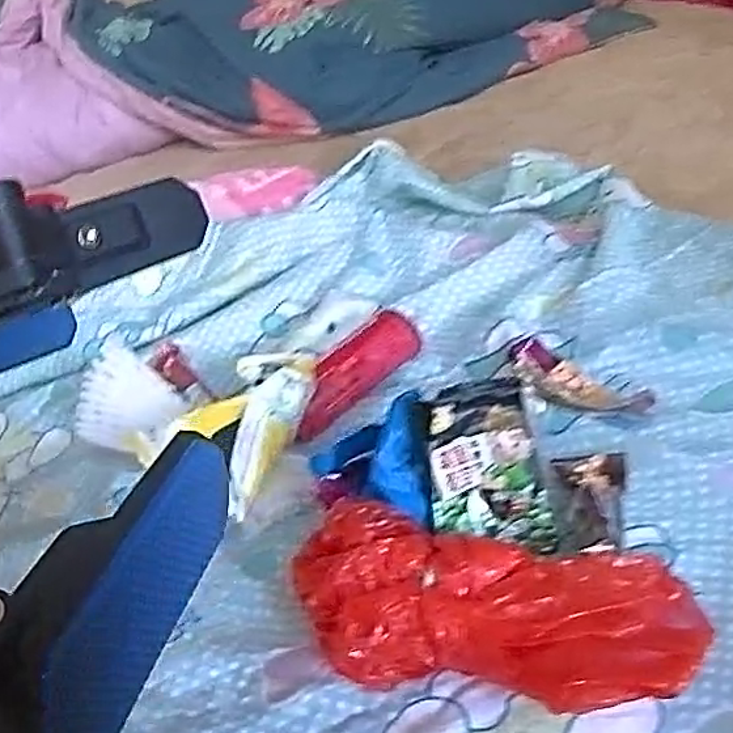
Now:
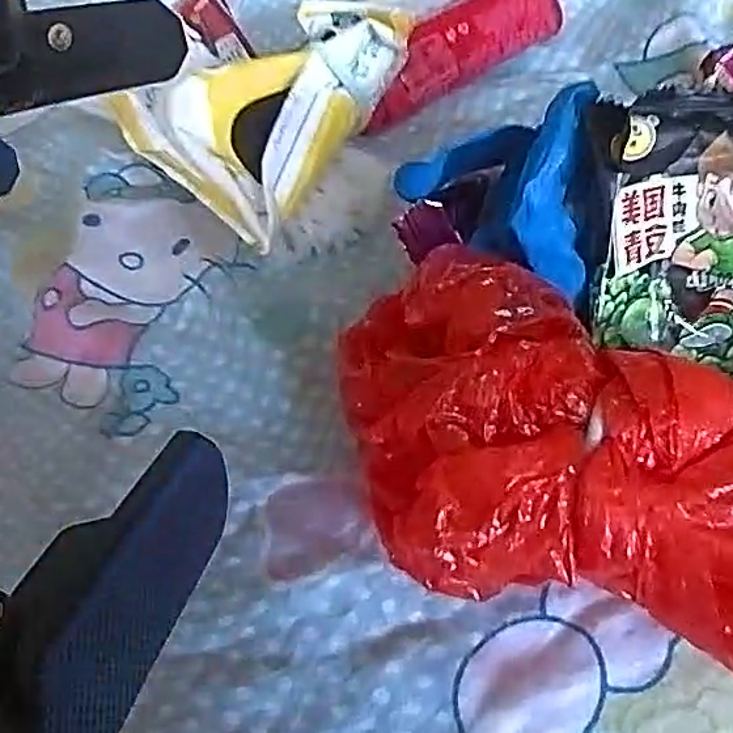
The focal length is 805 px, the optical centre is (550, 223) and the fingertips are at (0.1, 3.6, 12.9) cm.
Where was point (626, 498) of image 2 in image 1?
[448, 610]
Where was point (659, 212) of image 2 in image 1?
[464, 459]
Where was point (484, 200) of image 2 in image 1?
[368, 470]
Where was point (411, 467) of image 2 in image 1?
[331, 612]
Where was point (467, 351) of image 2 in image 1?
[354, 547]
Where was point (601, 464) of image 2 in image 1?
[432, 594]
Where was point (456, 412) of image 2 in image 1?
[350, 578]
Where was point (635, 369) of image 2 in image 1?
[448, 545]
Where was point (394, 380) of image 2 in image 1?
[318, 571]
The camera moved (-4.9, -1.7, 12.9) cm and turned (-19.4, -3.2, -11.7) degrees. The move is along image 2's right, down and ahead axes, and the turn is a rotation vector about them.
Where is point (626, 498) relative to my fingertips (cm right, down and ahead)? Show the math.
Match in image 1: (448, 610)
Lens distortion: too large to triangulate
Depth ≈ 13.8 cm
Right of the camera ≈ 1.4 cm
Down from the camera ≈ 4.9 cm
From the fingertips = (right, down, depth) - fingertips = (1.4, 4.9, 13.8) - (0.1, 3.6, 12.9) = (1.3, 1.3, 0.9) cm
Between the fingers? maybe
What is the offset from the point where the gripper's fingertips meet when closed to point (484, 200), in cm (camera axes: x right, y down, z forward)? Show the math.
Match in image 1: (368, 470)
Lens distortion: too large to triangulate
Depth ≈ 18.4 cm
Right of the camera = (x - centre x) · depth / focal length = (484 - 550) · 18.4 / 805 = -1.5 cm
Down from the camera = (y - centre y) · depth / focal length = (200 - 223) · 18.4 / 805 = -0.5 cm
From the fingertips = (right, down, depth) - fingertips = (-1.5, -0.5, 18.4) - (0.1, 3.6, 12.9) = (-1.6, -4.1, 5.5) cm
Between the fingers? no
